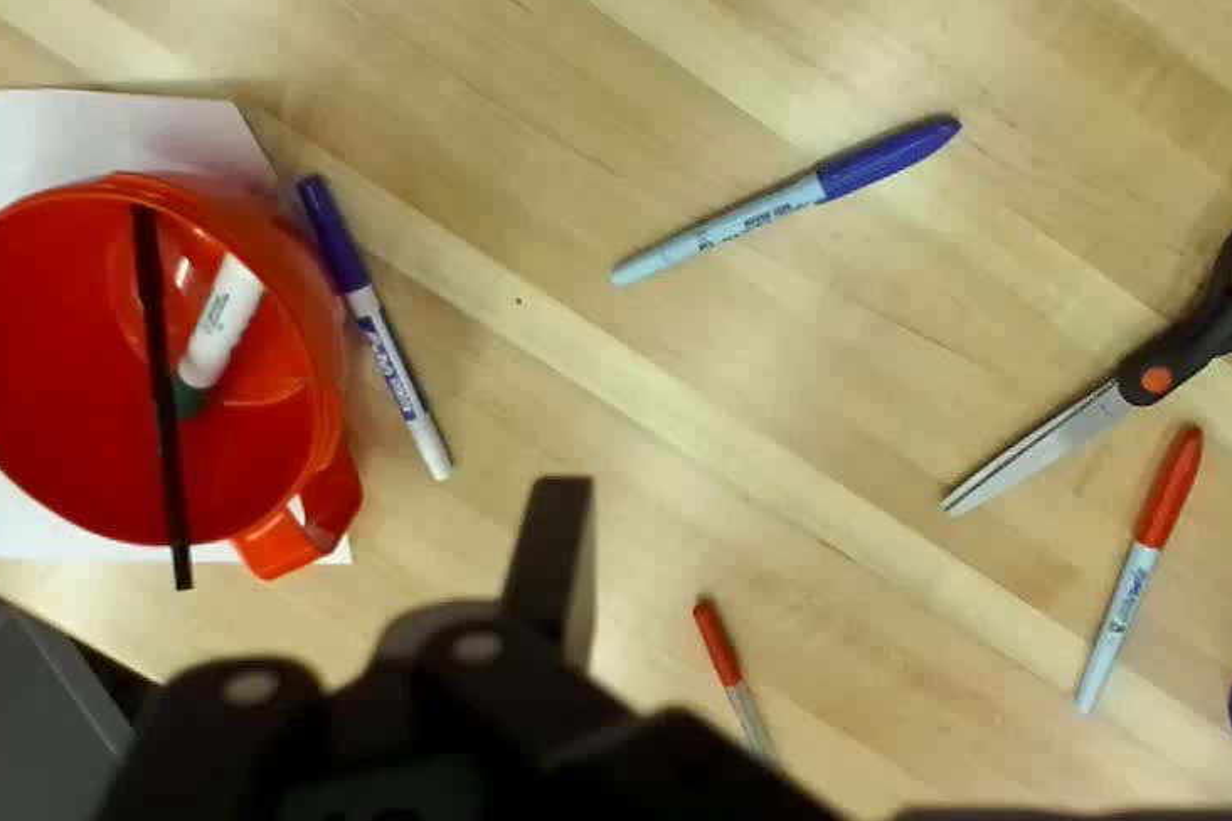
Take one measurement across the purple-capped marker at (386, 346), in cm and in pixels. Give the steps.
Actual size ≈ 13.5 cm
Opposite edges: (302, 177), (450, 473)
Size in pixels = √((450 - 302)² + (473 - 177)²) = 331 px
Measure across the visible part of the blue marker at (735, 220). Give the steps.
Actual size ≈ 14.2 cm
Opposite edges: (611, 275), (959, 122)
Size in pixels = √((959 - 611)² + (275 - 122)²) = 380 px
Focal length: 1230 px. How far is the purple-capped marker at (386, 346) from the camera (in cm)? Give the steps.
Distance from the camera = focal length × actual size / size in pixels = 1230 × 13.5 / 331 = 50.2 cm
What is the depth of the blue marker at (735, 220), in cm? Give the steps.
Distance from the camera = focal length × actual size / size in pixels = 1230 × 14.2 / 380 = 46.0 cm
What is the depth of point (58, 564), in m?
0.57
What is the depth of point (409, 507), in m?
0.54
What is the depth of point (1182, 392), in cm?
48.4
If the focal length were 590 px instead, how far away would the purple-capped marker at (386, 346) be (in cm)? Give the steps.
Distance from the camera = focal length × actual size / size in pixels = 590 × 13.5 / 331 = 24.1 cm
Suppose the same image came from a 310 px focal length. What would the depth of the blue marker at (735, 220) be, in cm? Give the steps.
Distance from the camera = focal length × actual size / size in pixels = 310 × 14.2 / 380 = 11.6 cm
